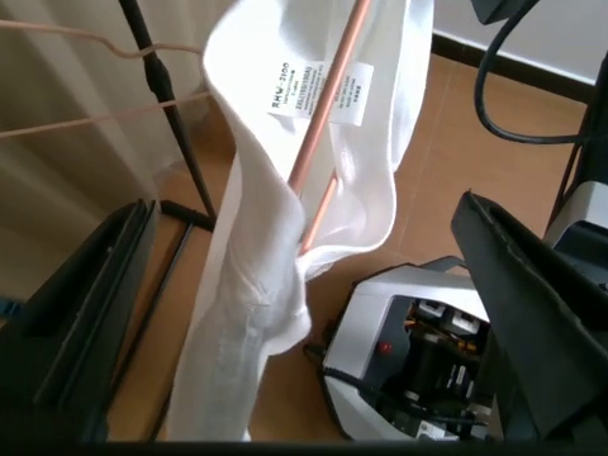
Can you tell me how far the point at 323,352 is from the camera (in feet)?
3.746

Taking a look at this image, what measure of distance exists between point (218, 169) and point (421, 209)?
72.0 cm

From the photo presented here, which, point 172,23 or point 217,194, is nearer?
point 172,23

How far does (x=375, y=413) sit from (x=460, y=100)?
1.161 metres

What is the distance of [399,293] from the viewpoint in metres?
1.083

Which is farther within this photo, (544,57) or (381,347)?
(544,57)

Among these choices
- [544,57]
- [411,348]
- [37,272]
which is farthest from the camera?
[544,57]

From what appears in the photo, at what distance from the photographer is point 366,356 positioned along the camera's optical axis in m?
1.093

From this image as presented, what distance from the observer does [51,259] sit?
0.879 metres

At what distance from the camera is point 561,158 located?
1508 mm

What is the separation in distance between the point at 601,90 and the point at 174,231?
117.6 centimetres

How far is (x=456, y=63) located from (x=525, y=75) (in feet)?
0.811

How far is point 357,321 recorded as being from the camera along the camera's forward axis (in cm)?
109.5

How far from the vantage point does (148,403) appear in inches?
47.00

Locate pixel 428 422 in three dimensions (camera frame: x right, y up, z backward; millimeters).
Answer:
(306, -481, -1033)

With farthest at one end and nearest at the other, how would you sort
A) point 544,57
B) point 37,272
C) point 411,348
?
point 544,57 → point 411,348 → point 37,272

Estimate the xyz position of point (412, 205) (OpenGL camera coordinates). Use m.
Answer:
(0.368, 0.076, -1.443)

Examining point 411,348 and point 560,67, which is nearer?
point 411,348

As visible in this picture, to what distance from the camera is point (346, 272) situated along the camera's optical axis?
1358 millimetres

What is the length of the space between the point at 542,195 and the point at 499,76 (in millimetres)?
499

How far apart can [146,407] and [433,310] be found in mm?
882

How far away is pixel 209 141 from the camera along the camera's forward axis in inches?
58.20

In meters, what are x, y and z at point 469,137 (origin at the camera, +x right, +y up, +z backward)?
(0.596, 0.329, -1.535)
